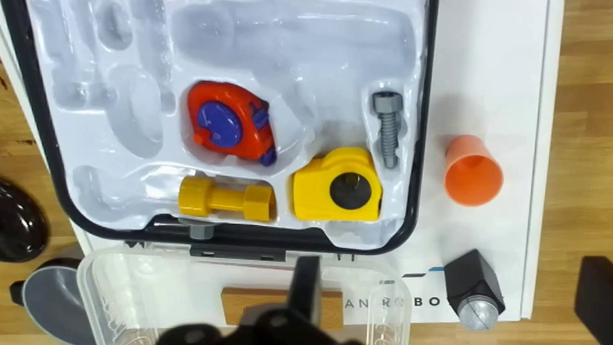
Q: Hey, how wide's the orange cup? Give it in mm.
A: Maybe 40 mm.
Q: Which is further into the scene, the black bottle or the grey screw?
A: Probably the black bottle.
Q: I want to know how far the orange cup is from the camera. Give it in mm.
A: The orange cup sits about 339 mm away.
